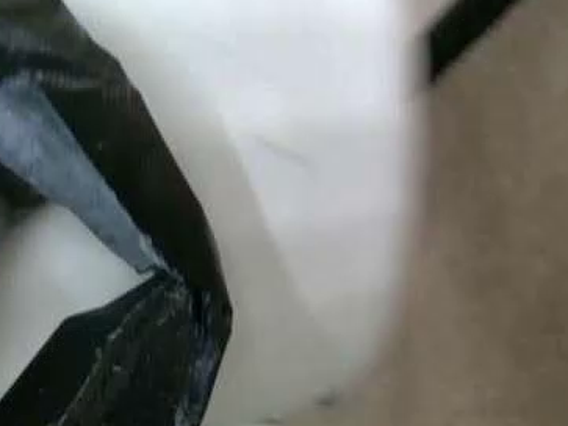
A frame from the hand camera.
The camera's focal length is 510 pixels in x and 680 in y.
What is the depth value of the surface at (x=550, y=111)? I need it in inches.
18.0
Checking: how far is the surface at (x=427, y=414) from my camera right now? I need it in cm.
50.4
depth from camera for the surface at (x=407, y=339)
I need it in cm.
55.6
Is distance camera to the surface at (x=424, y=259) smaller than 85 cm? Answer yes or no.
Yes.
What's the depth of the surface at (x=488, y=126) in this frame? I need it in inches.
20.5
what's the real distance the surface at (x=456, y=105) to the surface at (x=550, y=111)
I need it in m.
0.126
